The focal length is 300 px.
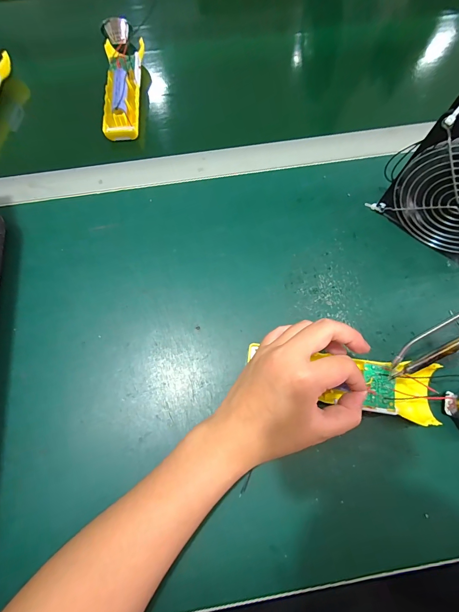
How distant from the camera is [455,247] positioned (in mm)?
302

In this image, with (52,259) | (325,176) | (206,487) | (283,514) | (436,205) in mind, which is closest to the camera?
(206,487)

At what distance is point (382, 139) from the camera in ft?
1.24

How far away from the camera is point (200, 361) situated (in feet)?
0.94

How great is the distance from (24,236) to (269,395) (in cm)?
31.3

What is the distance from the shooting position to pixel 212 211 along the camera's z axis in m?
0.34

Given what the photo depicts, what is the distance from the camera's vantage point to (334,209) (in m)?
0.34

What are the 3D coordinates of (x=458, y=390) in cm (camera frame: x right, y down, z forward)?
(20.9, 7.7, 27.0)

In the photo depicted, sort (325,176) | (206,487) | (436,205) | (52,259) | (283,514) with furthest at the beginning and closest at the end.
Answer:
1. (325,176)
2. (52,259)
3. (436,205)
4. (283,514)
5. (206,487)

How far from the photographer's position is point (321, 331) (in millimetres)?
218

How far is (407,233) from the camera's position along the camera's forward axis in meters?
0.33

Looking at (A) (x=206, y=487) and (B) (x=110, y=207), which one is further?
(B) (x=110, y=207)

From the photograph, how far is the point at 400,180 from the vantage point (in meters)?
0.29

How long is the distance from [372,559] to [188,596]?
0.15 metres

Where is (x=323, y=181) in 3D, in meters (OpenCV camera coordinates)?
(0.112, -0.148, 0.352)

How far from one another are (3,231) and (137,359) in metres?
0.21

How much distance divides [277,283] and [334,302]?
6.1 centimetres

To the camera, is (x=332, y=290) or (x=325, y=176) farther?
(x=325, y=176)

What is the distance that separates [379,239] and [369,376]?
15.9cm

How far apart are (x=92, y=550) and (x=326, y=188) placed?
0.40 meters

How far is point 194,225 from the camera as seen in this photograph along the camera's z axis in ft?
1.08

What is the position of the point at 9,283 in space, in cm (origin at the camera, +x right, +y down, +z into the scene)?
(-22.8, -2.3, 30.6)

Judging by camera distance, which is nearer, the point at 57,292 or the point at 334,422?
the point at 334,422
